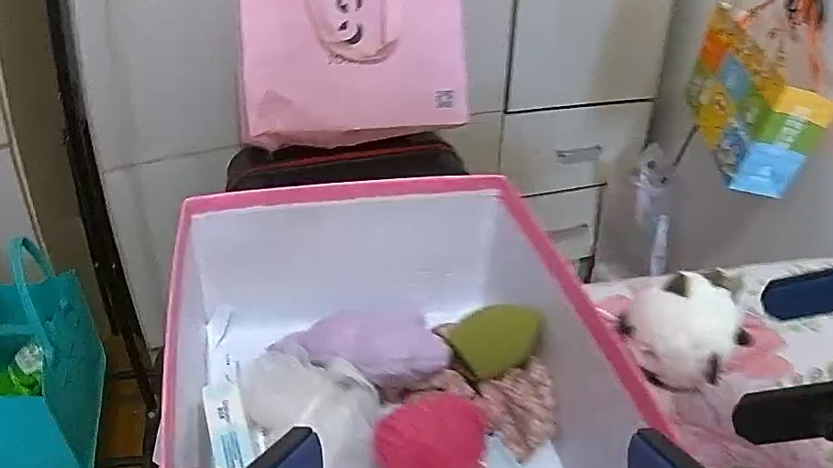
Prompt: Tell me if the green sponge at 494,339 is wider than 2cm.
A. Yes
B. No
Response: A. Yes

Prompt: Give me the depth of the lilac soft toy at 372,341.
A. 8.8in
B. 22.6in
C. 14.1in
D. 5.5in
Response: C. 14.1in

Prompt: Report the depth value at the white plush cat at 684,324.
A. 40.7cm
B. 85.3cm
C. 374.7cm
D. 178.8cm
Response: A. 40.7cm

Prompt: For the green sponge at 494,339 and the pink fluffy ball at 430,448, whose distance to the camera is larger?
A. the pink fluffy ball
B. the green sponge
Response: B. the green sponge

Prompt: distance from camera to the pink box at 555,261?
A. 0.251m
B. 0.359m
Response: B. 0.359m

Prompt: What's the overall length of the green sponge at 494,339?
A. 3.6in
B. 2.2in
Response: B. 2.2in

